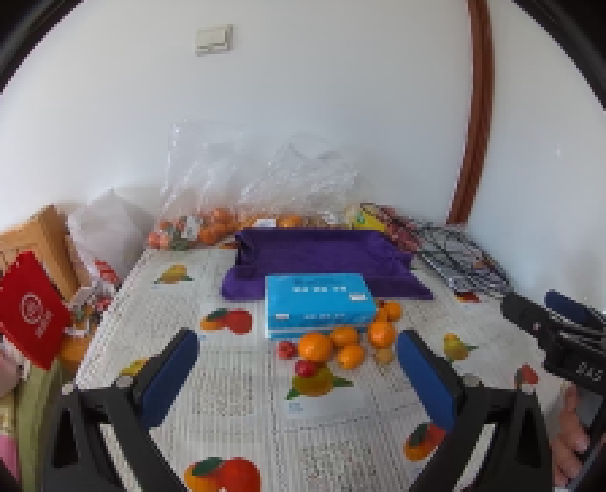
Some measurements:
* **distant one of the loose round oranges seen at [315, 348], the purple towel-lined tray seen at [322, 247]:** purple towel-lined tray
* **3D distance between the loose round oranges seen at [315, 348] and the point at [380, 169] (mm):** 564
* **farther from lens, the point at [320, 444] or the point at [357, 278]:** point at [357, 278]
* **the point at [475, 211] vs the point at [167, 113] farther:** point at [475, 211]
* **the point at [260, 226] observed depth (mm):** 573
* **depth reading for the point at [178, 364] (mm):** 79
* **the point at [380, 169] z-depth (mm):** 658
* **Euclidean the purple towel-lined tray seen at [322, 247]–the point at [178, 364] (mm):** 487
